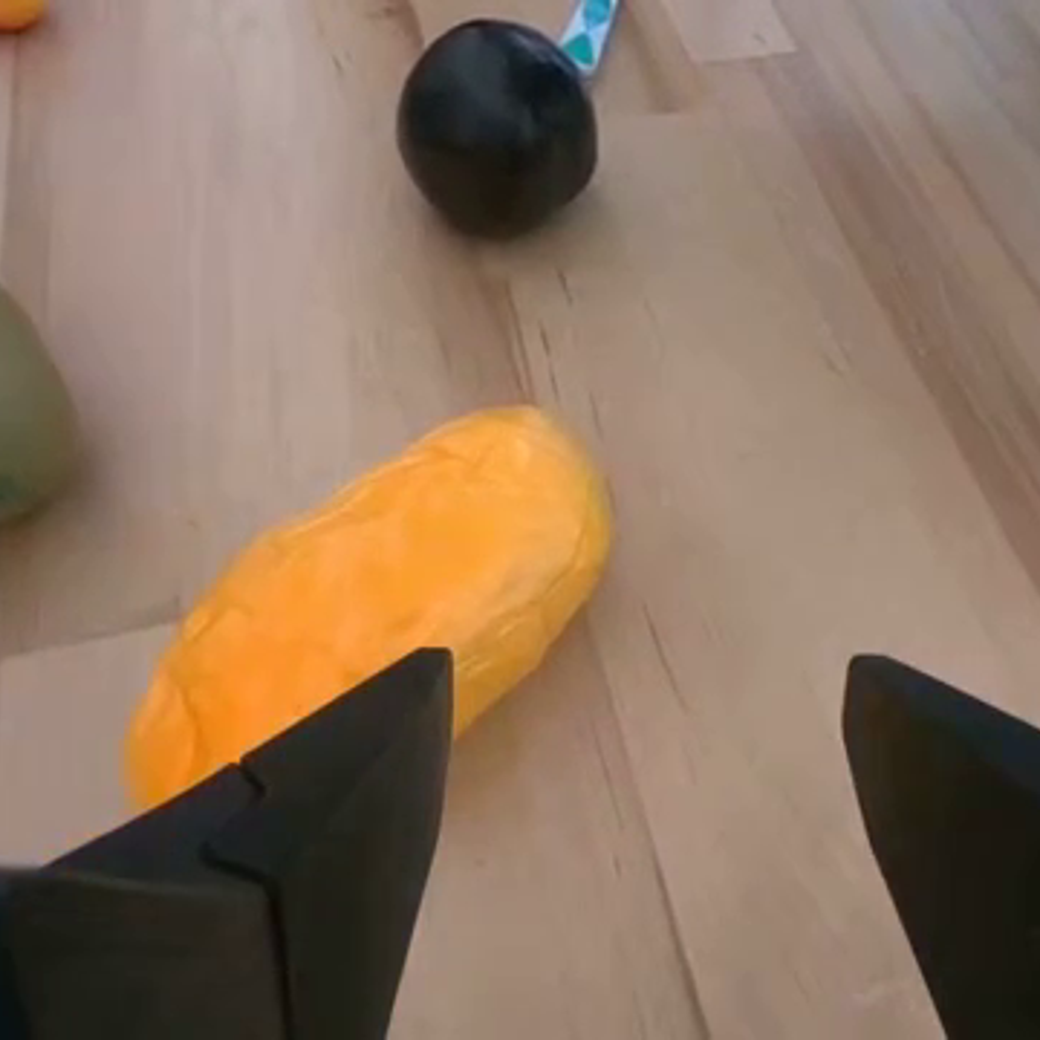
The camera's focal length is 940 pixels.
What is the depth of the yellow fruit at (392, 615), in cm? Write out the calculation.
True span ≈ 10.6 cm
Opposite edges: (129, 777), (604, 485)
Apparent span = sqrt((604 - 129)^2 + (777 - 485)^2) = 558 px
Depth = focal length * true span / apparent span = 940 * 10.6 / 558 = 17.9 cm
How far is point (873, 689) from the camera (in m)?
0.10
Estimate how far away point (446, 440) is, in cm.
19.7
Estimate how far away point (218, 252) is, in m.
0.28
